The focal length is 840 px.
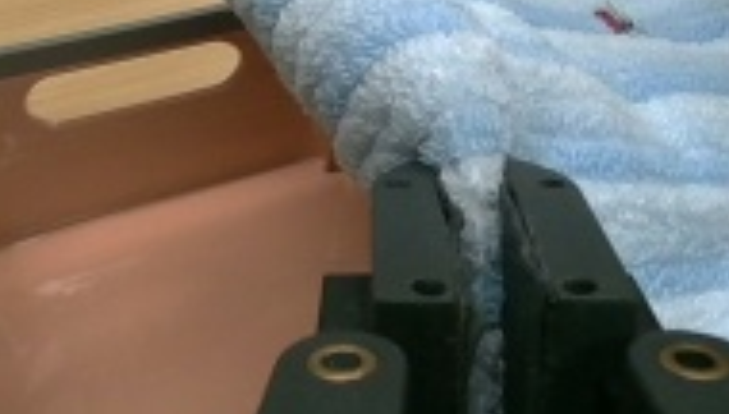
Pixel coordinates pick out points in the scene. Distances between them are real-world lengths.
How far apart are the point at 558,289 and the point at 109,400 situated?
25.9 centimetres

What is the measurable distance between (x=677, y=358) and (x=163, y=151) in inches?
12.03

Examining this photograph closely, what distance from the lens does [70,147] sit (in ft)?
1.097

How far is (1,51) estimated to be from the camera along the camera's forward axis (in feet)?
0.985

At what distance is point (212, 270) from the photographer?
34.6cm

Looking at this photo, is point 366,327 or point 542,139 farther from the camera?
point 542,139

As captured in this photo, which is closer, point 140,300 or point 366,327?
point 366,327

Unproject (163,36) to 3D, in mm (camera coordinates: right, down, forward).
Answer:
(-78, -66, 321)

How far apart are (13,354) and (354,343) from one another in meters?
0.278

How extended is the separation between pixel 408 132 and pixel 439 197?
15 mm

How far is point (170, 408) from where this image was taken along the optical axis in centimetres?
30.4

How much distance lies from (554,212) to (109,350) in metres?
0.260

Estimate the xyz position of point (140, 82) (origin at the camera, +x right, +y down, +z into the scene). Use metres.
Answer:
(-0.116, -0.065, 0.431)

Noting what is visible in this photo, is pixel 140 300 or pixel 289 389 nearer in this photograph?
pixel 289 389

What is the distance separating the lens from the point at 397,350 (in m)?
0.072

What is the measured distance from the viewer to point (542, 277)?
0.080m

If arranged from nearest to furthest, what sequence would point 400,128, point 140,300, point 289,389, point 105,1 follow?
point 289,389
point 400,128
point 140,300
point 105,1

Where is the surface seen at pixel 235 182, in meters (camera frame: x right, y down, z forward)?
(-0.058, -0.011, 0.380)

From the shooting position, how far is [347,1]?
11.7 cm

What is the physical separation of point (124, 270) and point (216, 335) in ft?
0.167

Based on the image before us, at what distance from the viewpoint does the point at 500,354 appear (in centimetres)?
9.5

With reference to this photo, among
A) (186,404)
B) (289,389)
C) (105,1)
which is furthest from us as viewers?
(105,1)

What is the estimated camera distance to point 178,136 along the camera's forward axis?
0.352 metres
